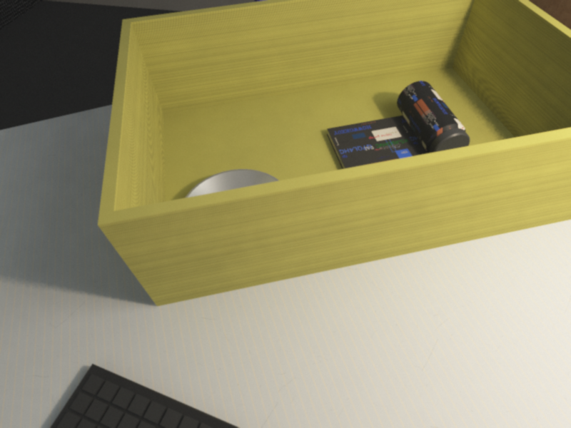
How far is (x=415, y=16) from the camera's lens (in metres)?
0.654

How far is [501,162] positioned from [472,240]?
0.152 meters

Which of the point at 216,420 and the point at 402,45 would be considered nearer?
the point at 216,420

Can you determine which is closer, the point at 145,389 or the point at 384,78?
the point at 145,389

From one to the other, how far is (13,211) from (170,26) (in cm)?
37.1

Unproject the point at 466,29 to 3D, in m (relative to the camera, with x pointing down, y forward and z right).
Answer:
(-0.339, 0.690, 0.332)

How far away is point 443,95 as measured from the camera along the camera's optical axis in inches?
27.55

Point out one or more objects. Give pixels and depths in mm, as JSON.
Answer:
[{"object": "jar", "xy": [431, 118], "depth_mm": 568}]

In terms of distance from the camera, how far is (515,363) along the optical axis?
0.407 metres

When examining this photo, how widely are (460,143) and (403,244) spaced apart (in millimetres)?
198

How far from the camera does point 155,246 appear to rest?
1.215 ft

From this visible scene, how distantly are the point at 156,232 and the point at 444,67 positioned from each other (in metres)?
0.668

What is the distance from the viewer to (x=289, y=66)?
2.224ft

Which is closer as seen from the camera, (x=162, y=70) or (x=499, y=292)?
(x=499, y=292)

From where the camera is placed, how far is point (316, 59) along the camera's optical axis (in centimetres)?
67.8

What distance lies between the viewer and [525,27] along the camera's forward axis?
1.833 ft

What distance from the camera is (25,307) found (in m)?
0.470

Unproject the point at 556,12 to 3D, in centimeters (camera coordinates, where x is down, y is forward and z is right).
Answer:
(-40.3, 75.0, 54.1)
